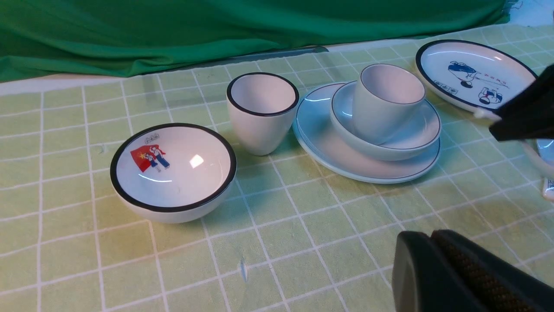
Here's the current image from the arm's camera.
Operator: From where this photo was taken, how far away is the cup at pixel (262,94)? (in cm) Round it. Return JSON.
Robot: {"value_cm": 44}
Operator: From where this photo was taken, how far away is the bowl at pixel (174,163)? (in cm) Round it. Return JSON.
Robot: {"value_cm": 41}
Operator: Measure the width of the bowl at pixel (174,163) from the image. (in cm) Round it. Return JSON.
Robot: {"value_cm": 11}
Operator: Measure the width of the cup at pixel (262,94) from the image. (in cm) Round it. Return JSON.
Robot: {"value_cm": 7}
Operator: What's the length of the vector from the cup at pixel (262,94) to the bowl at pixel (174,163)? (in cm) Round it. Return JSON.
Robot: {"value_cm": 12}
